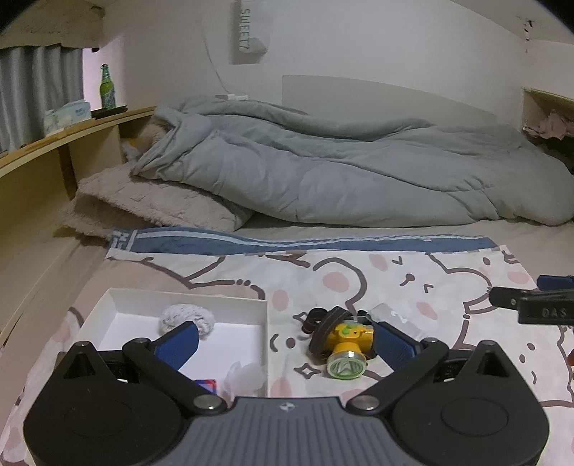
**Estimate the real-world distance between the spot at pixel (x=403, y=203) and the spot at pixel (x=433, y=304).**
Just about 328 millimeters.

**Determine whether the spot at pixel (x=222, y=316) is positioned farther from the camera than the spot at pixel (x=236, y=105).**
No.

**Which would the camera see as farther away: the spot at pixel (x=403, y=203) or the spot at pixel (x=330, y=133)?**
I think the spot at pixel (x=330, y=133).

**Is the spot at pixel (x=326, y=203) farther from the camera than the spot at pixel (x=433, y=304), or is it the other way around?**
The spot at pixel (x=326, y=203).

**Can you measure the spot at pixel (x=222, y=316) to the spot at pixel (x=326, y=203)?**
It's about 389 millimeters.

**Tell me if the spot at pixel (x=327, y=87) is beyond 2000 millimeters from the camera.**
No.

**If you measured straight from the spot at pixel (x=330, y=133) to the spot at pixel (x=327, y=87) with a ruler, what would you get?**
~308 millimeters

